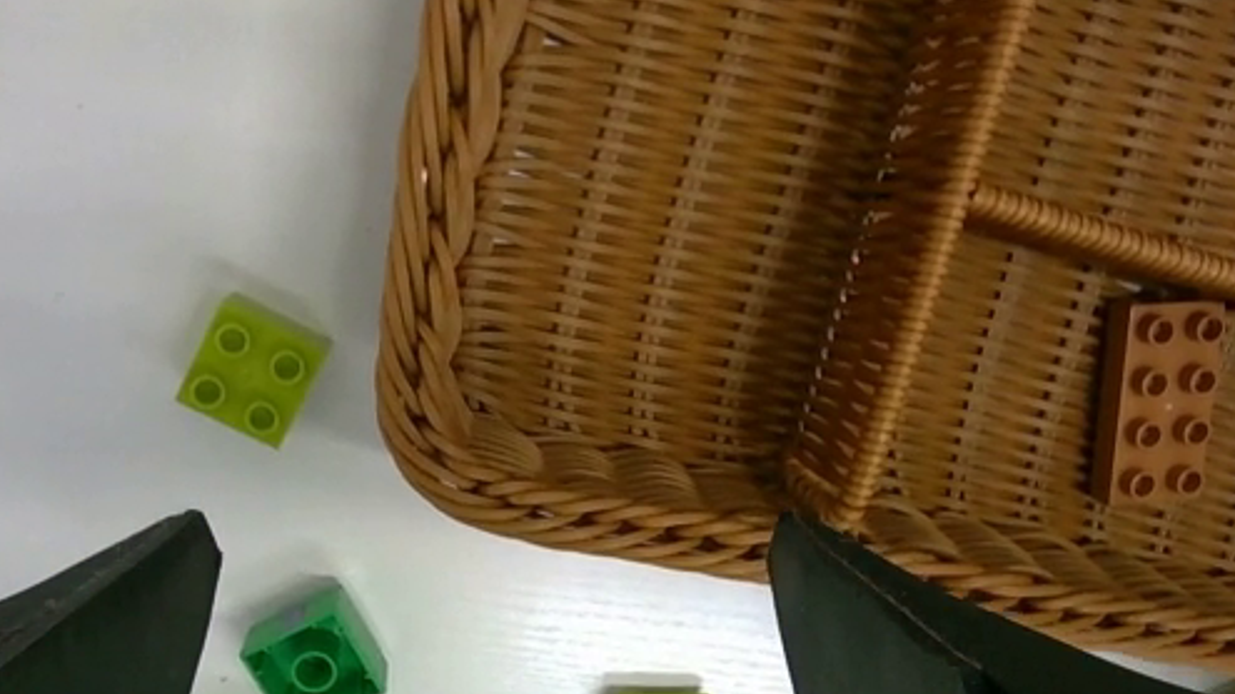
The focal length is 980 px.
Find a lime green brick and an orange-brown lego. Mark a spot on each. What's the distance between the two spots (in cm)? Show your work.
Lime green brick: at (255, 368), depth ≈ 26.7 cm
Orange-brown lego: at (1163, 348), depth ≈ 29.0 cm
Offset across the image ≈ 26.5 cm
Depth offset = 29.0 - 26.7 = 2.3 cm
Distance = √(offset across the image² + depth offset²) = √(26.5² + 2.3²) = 26.6 cm
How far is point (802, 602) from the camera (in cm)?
13.6
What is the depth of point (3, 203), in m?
0.267
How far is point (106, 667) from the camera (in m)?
0.112
